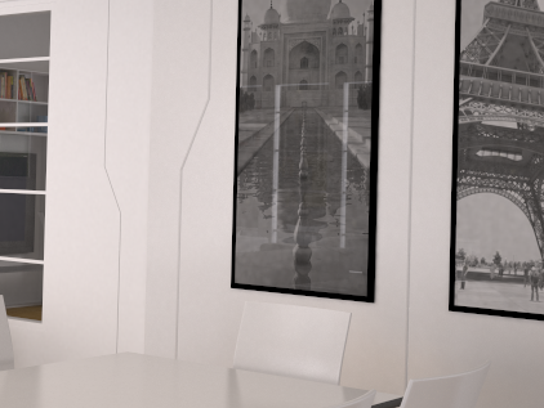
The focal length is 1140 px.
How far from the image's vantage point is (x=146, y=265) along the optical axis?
6.16 meters

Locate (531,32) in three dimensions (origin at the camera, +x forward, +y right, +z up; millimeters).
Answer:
(4774, 1051, 701)

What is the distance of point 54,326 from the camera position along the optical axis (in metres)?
6.55

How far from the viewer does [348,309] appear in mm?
5276

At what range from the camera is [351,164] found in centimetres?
524

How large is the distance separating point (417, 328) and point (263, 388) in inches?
54.9

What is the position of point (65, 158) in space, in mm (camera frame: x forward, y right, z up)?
(6496, -1189, 258)

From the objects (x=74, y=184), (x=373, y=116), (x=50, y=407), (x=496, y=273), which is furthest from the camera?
(x=74, y=184)

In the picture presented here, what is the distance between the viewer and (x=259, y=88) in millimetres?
5522

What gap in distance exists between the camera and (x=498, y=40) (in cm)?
485

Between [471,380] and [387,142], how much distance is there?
2.14 metres

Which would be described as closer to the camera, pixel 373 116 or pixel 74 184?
pixel 373 116

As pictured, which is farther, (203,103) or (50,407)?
(203,103)

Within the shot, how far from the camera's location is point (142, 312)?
6175 millimetres

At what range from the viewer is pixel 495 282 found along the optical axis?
4.87 meters

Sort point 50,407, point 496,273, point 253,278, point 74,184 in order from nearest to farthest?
point 50,407 → point 496,273 → point 253,278 → point 74,184

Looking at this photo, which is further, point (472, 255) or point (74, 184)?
point (74, 184)

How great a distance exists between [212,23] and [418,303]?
1741 millimetres

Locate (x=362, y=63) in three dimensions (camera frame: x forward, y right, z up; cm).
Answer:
(521, 41, 63)

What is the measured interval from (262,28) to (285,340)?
174 centimetres

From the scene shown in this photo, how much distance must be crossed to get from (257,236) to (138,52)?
4.43 feet

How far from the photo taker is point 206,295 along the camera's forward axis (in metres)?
5.72

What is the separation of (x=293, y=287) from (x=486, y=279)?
3.12 ft
